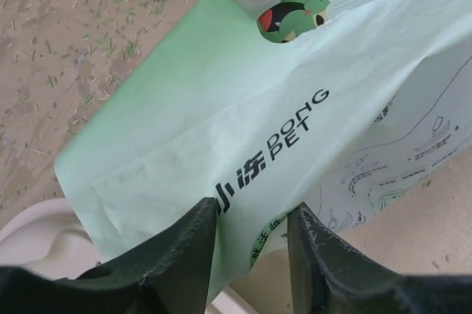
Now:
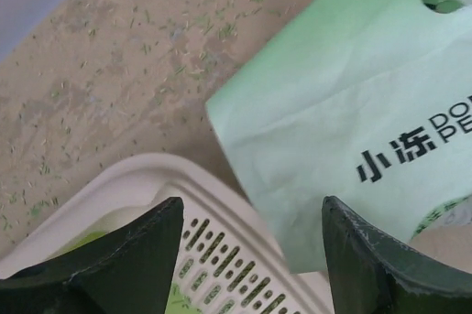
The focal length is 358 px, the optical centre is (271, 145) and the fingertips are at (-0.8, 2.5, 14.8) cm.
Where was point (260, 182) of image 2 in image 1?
[110, 228]
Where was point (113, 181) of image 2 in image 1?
[15, 234]
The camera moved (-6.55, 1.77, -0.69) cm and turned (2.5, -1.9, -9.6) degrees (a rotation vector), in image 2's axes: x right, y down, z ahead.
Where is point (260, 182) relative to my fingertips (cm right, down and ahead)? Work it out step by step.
Match in image 1: (110, 228)
Lens distortion: small
Without the rotation = (110, 228) rotated by (-2.5, 1.9, 9.6) degrees = (110, 216)
Disparity in x = 110 - 260 = -150 px
Pixels from centre = 110 - 271 = -161 px
Depth = (focal length · move right - pixels from centre · move ahead) / disparity = (358 · (-6.55) - (-161) · (-0.69)) / (-150) = (-2344.9 - 111.09) / (-150) = -2455.99 / (-150) = 16.4 cm
Right of the camera = (x - centre x) · depth / focal length = (260 - 271) · 16.4 / 358 = -0.5 cm
Down from the camera = (y - centre y) · depth / focal length = (182 - 145) · 16.4 / 358 = 1.7 cm
From the fingertips = (right, down, depth) - fingertips = (-0.5, 1.7, 16.4) - (-0.8, 2.5, 14.8) = (0.3, -0.8, 1.6) cm
Between the fingers? no
